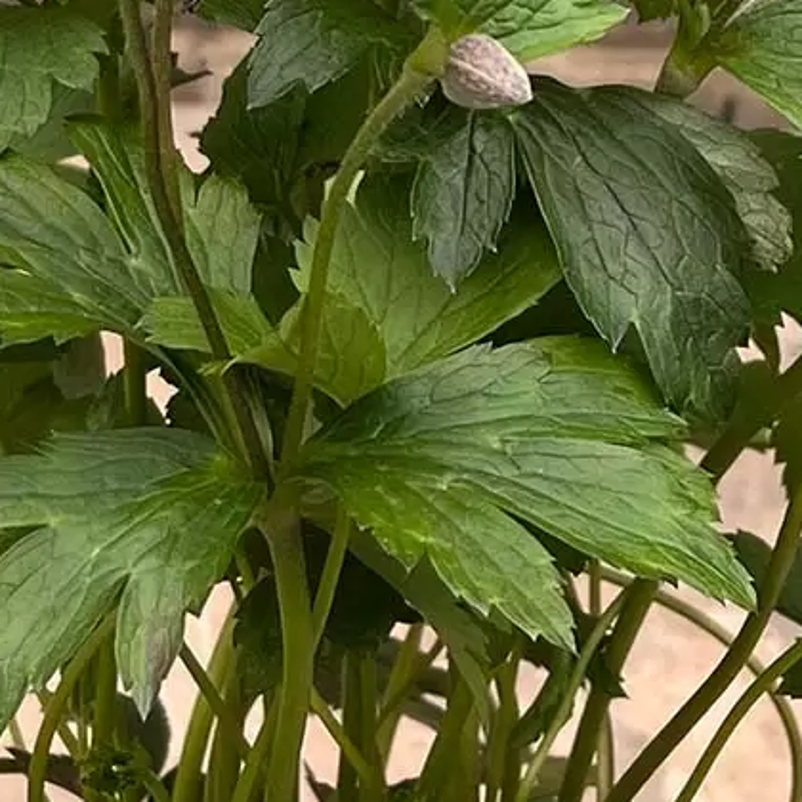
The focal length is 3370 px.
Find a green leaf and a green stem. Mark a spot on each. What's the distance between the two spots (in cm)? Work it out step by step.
Green leaf: at (527, 476), depth: about 41.6 cm
Green stem: at (780, 562), depth: about 49.1 cm
Gap in the image plane: about 4.8 cm
Depth gap = 49.1 - 41.6 = 7.5 cm
Total distance = sqrt(gap in the image plane^2 + depth gap^2) = sqrt(4.8^2 + 7.5^2) = 8.9 cm
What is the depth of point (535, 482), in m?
0.41
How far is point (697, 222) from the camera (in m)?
0.43
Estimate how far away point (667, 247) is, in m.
0.42
